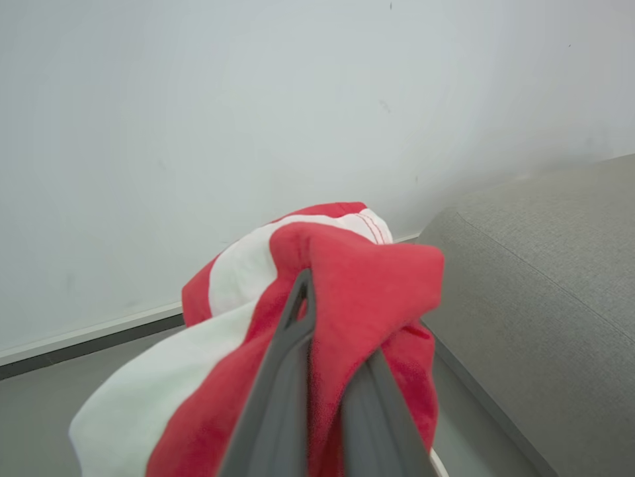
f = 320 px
the point at (512, 53) distance from lens:
72.8 centimetres
the point at (151, 167) distance from lens:
52.7 centimetres
the point at (499, 225) distance from lens:
51.2 centimetres
the point at (70, 116) distance from lens:
44.2 centimetres
